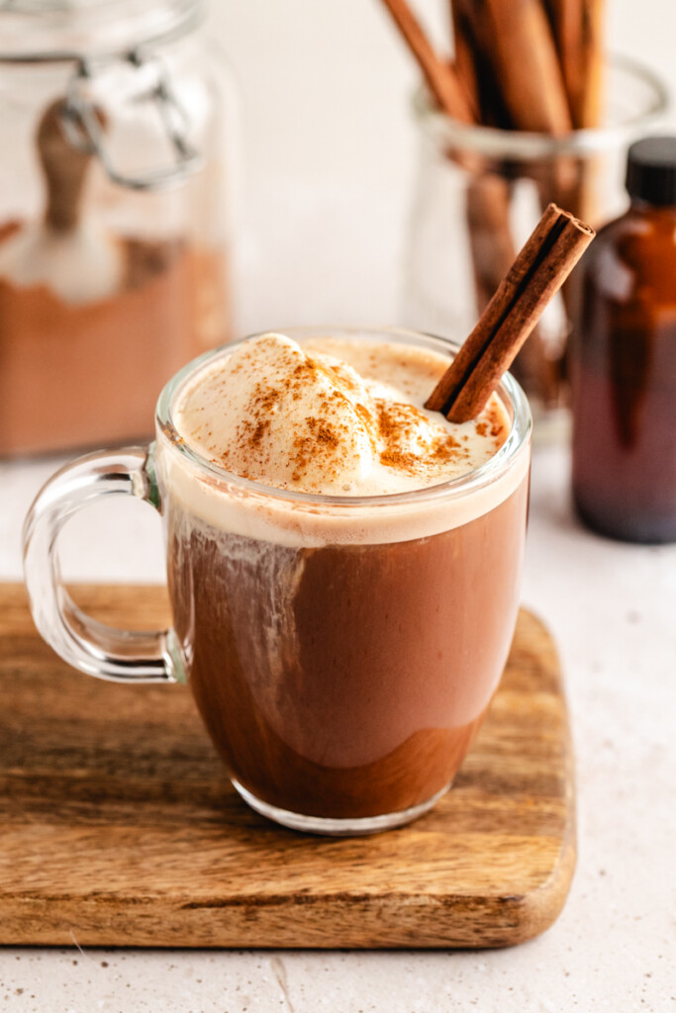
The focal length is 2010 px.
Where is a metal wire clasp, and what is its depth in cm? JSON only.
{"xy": [94, 133], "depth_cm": 62.9}
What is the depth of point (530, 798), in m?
0.50
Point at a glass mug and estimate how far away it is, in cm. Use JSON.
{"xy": [312, 612], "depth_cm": 44.7}
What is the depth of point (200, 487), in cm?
44.8
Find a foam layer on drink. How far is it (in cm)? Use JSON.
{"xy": [329, 440], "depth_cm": 44.2}
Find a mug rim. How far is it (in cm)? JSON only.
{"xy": [335, 501], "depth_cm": 43.1}
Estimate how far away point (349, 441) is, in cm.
44.2
